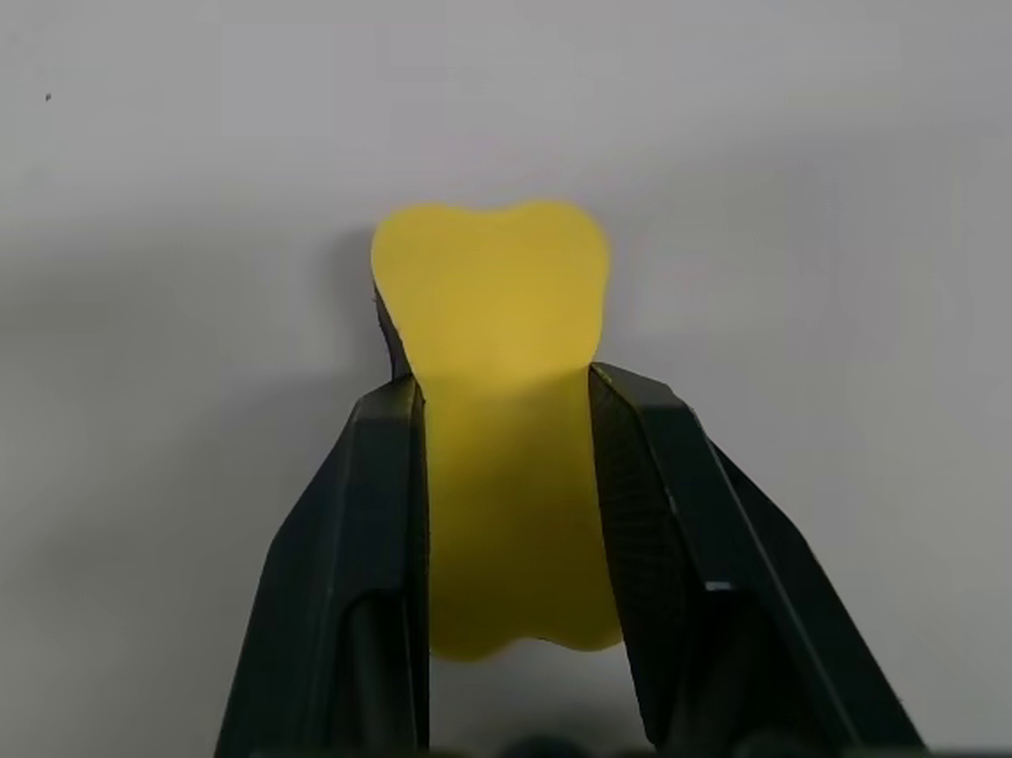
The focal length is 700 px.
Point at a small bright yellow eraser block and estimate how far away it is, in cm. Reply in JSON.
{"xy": [500, 440], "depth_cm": 9.3}
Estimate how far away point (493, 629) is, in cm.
8.8
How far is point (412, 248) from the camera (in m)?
0.103
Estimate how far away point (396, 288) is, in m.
0.099
